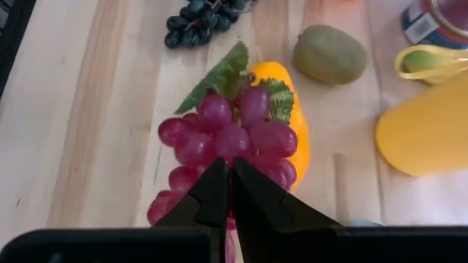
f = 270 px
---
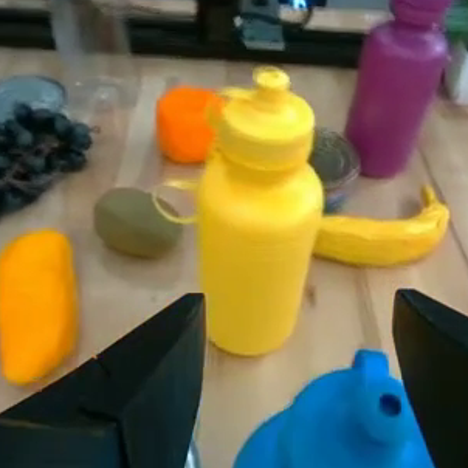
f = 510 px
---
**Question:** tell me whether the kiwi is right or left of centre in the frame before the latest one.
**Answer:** right

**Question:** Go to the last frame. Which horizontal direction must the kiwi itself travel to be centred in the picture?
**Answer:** right

